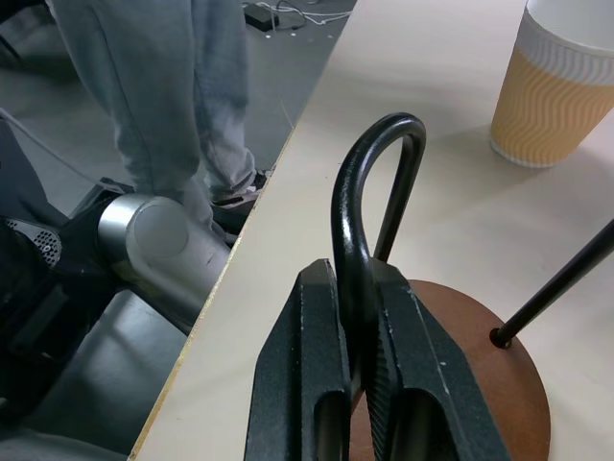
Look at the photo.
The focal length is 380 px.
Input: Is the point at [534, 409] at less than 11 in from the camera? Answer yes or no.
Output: Yes.
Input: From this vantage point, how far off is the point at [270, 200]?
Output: 9.5 in.
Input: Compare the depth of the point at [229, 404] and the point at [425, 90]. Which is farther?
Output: The point at [425, 90].
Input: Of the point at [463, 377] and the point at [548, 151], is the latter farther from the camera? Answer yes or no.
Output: Yes.
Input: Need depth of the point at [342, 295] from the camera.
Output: 2.9 in.
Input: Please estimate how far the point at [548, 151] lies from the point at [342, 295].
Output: 9.1 in.
